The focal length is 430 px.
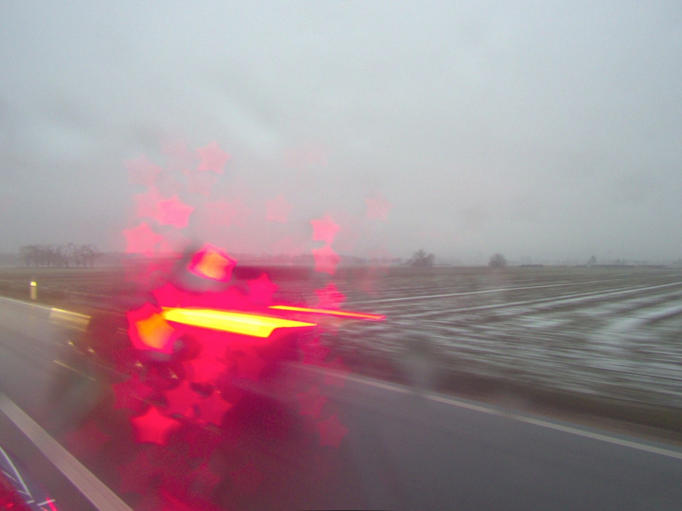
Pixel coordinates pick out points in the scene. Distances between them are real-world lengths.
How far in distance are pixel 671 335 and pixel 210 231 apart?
1750 centimetres

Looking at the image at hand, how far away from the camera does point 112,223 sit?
3.64 metres

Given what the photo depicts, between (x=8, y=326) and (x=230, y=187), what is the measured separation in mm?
10800

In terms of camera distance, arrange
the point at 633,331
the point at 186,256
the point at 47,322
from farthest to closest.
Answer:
the point at 633,331 → the point at 47,322 → the point at 186,256

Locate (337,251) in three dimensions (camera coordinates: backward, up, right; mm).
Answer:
(-3967, 32, -32)

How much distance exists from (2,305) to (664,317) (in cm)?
2880

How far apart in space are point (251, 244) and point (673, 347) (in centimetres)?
1461

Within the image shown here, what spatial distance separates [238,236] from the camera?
119 inches

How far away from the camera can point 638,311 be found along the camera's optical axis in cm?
2311

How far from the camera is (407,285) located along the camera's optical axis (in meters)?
53.6

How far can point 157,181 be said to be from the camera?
11.2 ft

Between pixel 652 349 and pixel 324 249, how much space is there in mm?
12992

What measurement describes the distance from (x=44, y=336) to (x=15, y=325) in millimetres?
2435

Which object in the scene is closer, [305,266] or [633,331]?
[305,266]

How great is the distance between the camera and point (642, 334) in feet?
49.9

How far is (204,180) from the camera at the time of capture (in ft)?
10.4

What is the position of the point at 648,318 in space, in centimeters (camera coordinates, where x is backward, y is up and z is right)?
(-2017, -292, 1475)

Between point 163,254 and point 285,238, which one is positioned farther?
point 163,254

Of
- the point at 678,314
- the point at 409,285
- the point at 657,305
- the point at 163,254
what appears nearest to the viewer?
the point at 163,254

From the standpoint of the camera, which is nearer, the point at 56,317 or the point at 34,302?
the point at 56,317

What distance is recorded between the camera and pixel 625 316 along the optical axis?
21.0 metres

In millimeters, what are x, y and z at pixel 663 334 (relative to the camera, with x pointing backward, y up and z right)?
(-14982, -2735, 11496)

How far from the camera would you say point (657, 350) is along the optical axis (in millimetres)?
12391
